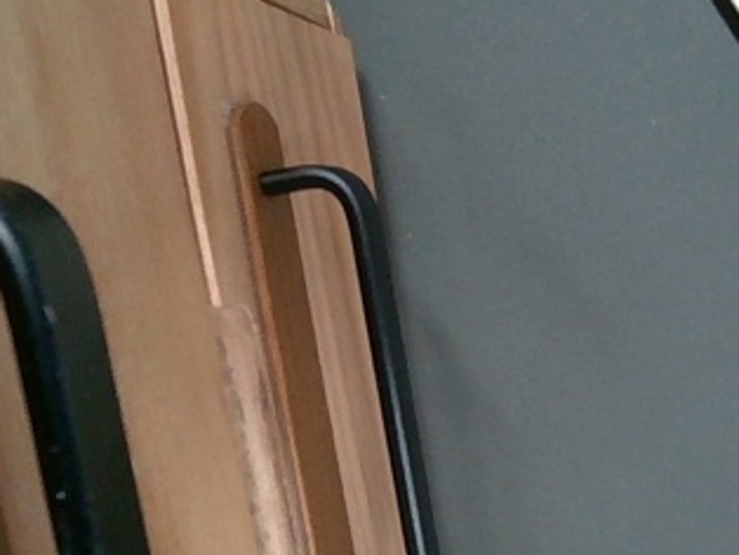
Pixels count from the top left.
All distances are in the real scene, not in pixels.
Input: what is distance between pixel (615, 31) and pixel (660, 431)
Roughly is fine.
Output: 7 inches.
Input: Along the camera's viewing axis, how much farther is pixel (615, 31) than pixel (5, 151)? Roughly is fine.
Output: 7 inches.
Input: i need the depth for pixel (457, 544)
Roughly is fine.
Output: 16 inches.
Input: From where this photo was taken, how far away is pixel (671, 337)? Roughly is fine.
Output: 15 inches.
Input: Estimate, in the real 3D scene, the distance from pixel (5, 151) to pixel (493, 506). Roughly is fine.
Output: 11 inches.
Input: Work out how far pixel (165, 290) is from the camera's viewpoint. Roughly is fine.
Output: 9 inches.
